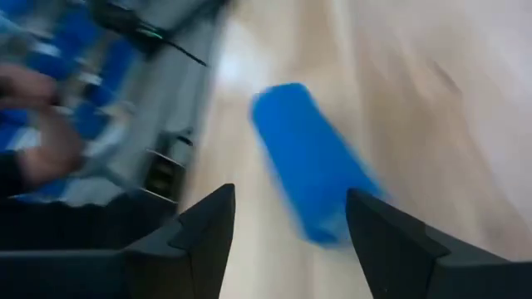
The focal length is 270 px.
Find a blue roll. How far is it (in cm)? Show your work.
Location: (318, 166)
Edges: (280, 177), (345, 144)
Size in the image = sqrt((345 - 280)^2 + (177 - 144)^2) = 73 px
Real size: about 4.1 cm
Distance = focal length * real size / size in the image = 270 * 4.1 / 73 = 15.2 cm
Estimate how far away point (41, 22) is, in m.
2.620
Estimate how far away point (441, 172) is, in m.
0.144
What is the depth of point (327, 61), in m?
0.249
